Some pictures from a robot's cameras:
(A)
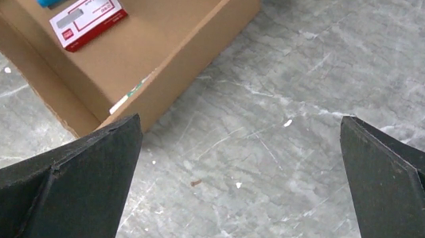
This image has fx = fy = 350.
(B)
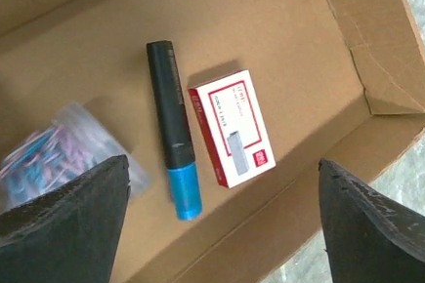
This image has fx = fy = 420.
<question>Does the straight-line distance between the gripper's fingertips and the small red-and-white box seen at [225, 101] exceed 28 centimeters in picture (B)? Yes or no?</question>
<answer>no</answer>
